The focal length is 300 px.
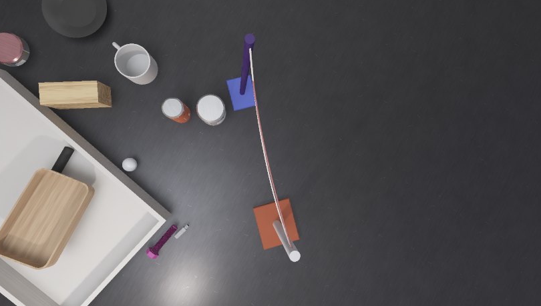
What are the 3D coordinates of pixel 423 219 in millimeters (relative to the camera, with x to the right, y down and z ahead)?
(491, 214, 967)

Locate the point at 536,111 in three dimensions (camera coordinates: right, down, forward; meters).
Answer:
(0.892, -0.139, 1.011)

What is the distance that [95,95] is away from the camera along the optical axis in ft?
2.503

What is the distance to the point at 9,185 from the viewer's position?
817mm

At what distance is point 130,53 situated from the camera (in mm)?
825

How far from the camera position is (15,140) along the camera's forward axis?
817 millimetres

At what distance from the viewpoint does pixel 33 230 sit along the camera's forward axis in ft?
2.511

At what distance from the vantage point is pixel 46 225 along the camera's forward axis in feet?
2.537

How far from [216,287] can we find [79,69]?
740 millimetres

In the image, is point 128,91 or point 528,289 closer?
point 128,91

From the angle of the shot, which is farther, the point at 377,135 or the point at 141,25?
the point at 377,135

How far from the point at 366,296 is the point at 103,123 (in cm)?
94.8

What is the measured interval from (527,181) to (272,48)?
0.951m

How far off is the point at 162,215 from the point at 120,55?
1.454 feet

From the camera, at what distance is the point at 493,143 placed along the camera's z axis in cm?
99.3

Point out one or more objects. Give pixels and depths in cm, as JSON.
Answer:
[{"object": "block", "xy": [75, 95], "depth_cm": 75.7}, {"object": "ball", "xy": [129, 164], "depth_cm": 82.2}, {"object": "can", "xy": [211, 109], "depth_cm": 77.4}]

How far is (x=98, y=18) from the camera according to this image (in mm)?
831
